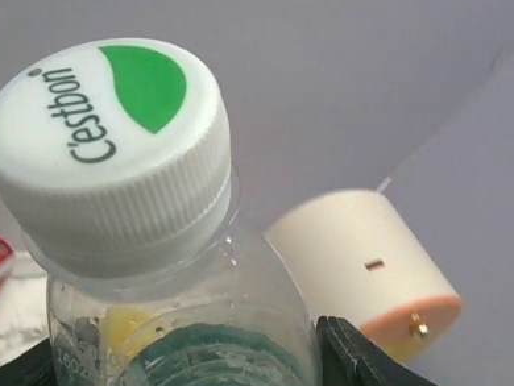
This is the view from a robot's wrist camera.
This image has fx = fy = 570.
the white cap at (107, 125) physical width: 36 mm
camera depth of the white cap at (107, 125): 85 mm
